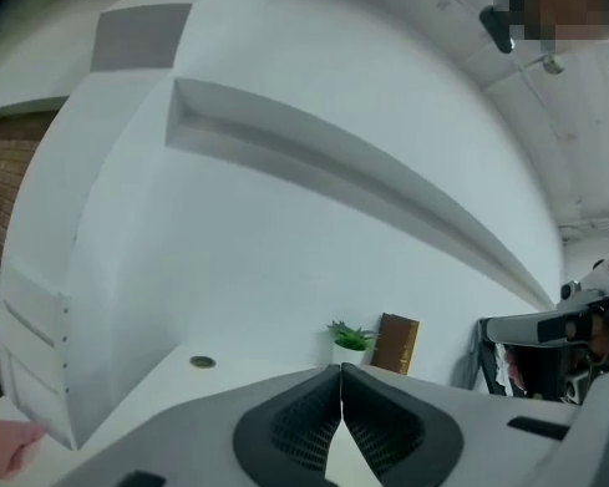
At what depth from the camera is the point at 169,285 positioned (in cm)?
50.5

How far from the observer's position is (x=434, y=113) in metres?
0.700

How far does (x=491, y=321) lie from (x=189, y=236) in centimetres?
68.4

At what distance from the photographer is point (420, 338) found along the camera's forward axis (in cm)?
67.1

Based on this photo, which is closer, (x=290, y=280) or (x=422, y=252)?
(x=290, y=280)

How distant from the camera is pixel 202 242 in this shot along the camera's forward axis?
1.804 feet

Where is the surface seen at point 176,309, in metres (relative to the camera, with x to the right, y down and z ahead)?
(-0.388, 0.183, 0.497)

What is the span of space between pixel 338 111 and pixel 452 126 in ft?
2.307

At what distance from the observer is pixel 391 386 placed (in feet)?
0.211

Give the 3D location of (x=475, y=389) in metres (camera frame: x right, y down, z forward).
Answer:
(1.031, 0.878, 0.653)

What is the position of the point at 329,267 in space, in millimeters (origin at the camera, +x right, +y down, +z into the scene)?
(84, 80, 628)

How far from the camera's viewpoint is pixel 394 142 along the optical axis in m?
0.584

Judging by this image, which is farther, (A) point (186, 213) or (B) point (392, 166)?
(B) point (392, 166)

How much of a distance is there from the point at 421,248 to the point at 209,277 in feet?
2.734

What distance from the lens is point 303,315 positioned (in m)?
0.580

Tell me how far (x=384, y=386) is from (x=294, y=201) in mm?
613

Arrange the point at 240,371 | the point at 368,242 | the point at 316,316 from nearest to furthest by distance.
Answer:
the point at 240,371 < the point at 316,316 < the point at 368,242

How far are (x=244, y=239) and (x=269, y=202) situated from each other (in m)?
0.144

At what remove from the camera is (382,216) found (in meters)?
0.716

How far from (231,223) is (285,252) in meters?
0.192

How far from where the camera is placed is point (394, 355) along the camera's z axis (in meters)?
0.505

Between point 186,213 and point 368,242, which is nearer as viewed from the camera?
point 186,213

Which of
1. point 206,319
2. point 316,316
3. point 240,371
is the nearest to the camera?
point 240,371
